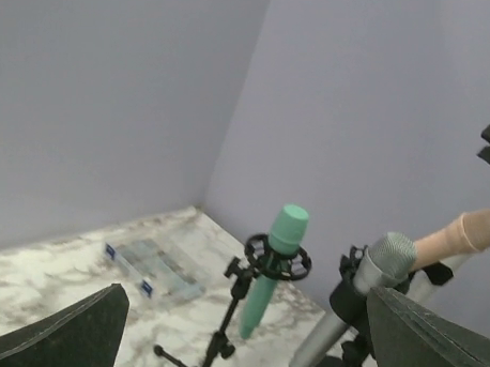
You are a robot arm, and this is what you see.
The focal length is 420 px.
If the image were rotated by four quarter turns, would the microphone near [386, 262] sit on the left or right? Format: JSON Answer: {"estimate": "right"}
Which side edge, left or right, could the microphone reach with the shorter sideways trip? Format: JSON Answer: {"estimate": "right"}
